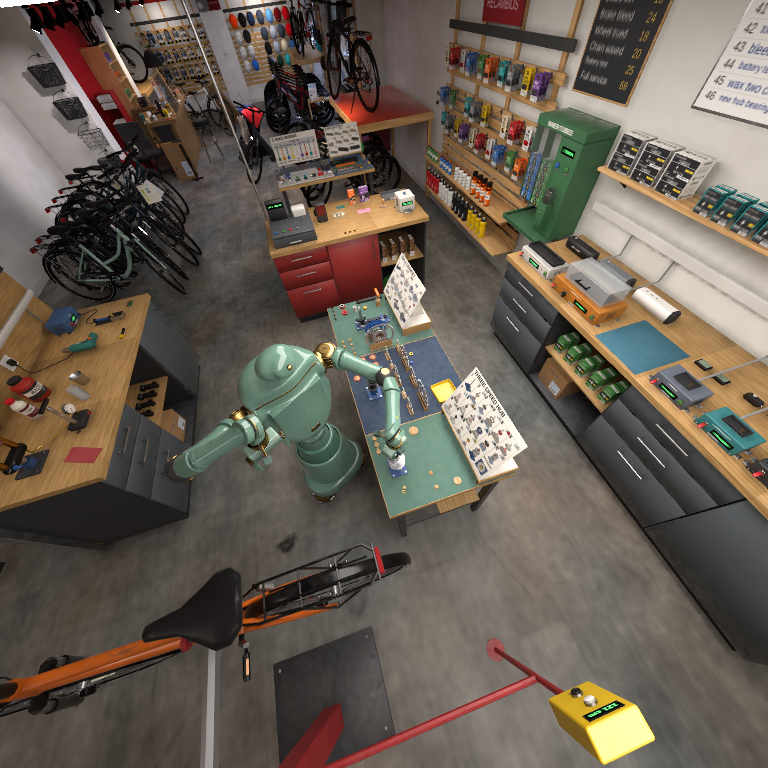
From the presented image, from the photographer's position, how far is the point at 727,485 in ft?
4.442

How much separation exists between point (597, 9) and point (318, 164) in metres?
3.031

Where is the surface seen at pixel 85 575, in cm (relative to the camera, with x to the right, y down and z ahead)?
(-209.3, 134.3, 208.9)

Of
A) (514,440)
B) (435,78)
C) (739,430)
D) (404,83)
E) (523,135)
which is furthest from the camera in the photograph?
(404,83)

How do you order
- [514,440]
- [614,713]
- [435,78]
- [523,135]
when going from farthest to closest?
[435,78] → [523,135] → [514,440] → [614,713]

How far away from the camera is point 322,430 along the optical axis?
1760 mm

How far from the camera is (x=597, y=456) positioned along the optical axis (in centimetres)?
208.1

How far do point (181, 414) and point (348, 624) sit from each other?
217.3 centimetres

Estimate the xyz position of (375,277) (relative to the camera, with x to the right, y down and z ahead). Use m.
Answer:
(-0.090, -1.130, 3.159)

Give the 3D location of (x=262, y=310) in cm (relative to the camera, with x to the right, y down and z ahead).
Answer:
(-146.8, -88.8, 359.9)

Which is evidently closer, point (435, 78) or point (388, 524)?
point (388, 524)

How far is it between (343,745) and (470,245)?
4.706 m

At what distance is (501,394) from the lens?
2662 millimetres

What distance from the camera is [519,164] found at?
8.717 feet

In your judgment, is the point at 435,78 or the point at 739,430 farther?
the point at 435,78

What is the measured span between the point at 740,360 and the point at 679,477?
739 mm

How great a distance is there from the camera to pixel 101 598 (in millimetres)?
2001

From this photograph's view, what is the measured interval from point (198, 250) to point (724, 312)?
17.718 ft

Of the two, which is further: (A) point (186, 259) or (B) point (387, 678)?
(A) point (186, 259)

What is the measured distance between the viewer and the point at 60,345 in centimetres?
214.9

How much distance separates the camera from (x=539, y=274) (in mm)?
2179

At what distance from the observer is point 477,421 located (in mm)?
1369

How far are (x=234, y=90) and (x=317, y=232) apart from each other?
35.451 feet
